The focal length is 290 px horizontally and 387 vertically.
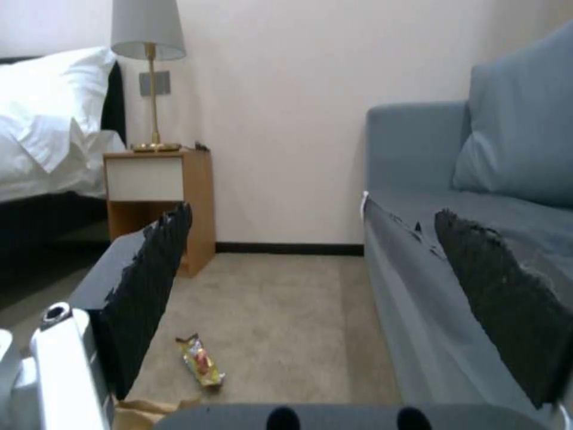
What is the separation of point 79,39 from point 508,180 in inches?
83.20

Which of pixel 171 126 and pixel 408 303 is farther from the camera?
pixel 171 126

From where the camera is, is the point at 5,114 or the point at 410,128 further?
the point at 410,128

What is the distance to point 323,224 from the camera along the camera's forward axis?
1.572m

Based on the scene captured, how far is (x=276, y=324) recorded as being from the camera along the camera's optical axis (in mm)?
1004

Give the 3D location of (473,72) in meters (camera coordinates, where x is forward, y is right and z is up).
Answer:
(1.233, 0.797, 0.461)

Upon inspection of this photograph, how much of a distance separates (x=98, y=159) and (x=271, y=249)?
0.895m

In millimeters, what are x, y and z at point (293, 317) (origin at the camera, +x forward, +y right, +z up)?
(1041, 25, -272)

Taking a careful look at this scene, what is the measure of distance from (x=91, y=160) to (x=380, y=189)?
4.169 feet

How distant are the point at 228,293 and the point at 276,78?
0.860 meters

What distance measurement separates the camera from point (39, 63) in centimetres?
148.2

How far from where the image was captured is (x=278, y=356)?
0.851 meters

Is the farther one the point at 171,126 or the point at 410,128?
the point at 171,126

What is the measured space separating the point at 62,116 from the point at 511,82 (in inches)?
64.77

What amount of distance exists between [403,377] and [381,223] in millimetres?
363

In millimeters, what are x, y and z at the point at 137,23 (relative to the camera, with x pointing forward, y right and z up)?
(1237, -641, 620)

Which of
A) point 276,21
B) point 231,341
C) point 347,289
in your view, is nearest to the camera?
point 231,341

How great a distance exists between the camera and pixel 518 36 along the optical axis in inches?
52.68

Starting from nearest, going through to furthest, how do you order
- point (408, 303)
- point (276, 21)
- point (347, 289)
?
point (408, 303), point (347, 289), point (276, 21)

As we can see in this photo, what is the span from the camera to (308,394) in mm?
727

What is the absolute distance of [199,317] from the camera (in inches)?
41.31

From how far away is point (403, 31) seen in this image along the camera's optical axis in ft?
4.594

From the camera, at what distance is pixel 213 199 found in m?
1.631
